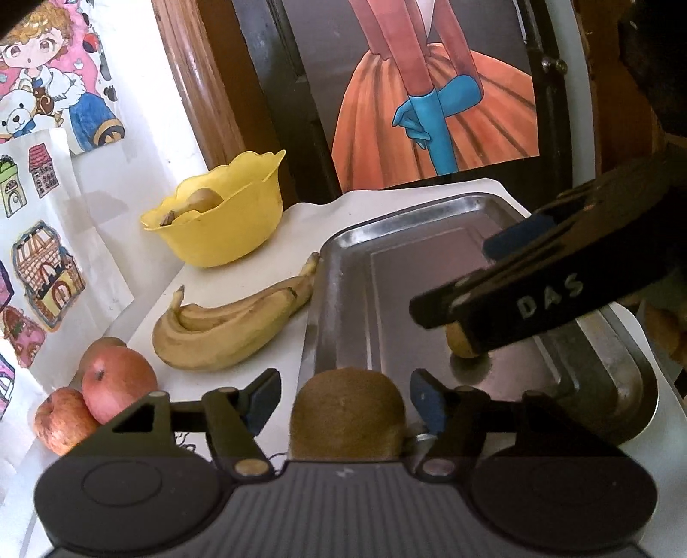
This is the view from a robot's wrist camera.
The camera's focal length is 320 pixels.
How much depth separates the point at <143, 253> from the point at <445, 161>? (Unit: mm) The additional distance from the camera to the point at <445, 161>, beyond the point at <143, 253>, is 343 mm.
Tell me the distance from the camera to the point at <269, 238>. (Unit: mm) Seen from the camera, the point at <269, 238> lies at a depth of 441 mm.
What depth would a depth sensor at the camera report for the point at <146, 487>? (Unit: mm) The range from the camera to the point at <146, 487> is 45 mm.
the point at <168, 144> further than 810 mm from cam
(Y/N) N.
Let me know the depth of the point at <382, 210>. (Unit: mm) As far as I can tell, the point at <382, 210> is 414 mm from the camera.
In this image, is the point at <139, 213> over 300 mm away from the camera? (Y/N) Y.
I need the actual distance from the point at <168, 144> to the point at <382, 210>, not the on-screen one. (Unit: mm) Going straight from the point at <168, 144> to the point at <382, 210> covers 391 mm.
